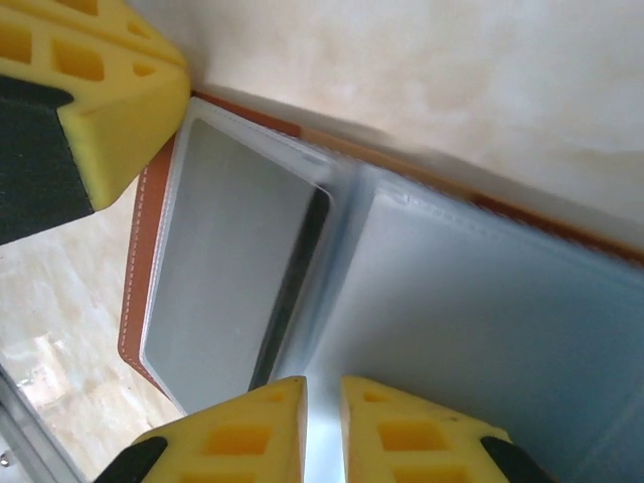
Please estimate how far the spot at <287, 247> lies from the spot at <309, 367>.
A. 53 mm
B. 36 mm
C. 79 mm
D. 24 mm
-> B
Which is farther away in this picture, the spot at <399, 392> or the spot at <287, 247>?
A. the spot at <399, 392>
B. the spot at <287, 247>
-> B
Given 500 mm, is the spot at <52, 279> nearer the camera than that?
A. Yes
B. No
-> A
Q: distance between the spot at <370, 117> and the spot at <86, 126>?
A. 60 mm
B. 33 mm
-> A
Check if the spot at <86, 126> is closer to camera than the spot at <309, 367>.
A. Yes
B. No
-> A
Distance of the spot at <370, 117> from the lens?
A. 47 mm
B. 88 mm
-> B
